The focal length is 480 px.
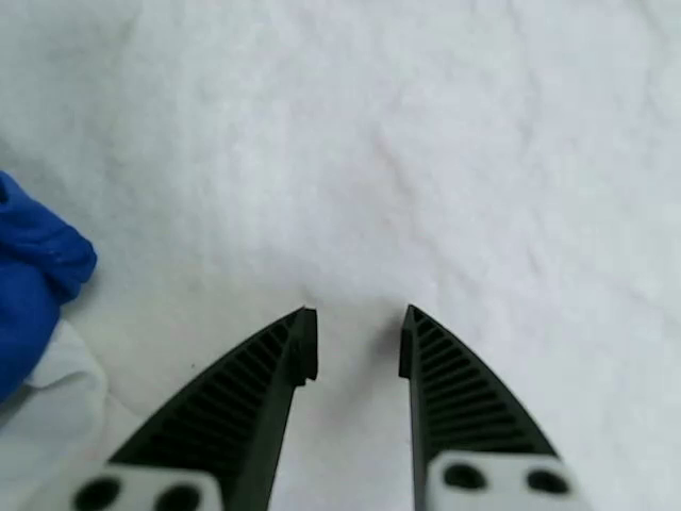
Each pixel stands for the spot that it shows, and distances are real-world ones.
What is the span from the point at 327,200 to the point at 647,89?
0.082m

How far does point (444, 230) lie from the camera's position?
0.125m

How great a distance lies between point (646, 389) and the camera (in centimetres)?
11.8

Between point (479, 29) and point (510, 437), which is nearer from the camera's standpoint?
point (510, 437)

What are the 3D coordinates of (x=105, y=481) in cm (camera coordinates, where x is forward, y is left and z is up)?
(7.3, 3.5, -3.4)

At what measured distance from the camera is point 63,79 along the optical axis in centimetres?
13.9

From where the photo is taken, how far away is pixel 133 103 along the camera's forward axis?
0.445 ft

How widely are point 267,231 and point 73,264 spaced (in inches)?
1.92

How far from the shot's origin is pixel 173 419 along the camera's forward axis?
0.294 ft

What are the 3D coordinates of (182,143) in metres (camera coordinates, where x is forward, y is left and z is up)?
(0.134, 0.044, 0.031)

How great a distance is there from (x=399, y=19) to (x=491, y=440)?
101mm

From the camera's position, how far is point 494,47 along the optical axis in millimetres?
120

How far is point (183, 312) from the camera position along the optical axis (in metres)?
0.137

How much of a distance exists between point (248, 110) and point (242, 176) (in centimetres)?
1.8

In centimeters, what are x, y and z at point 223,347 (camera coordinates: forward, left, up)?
(13.6, 3.3, -2.6)

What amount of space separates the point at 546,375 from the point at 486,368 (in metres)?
0.030

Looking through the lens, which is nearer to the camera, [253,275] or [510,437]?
[510,437]

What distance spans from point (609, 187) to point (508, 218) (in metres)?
0.025

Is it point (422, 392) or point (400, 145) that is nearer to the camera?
point (422, 392)

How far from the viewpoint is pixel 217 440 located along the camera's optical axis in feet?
0.282

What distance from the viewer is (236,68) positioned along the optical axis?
0.426 feet
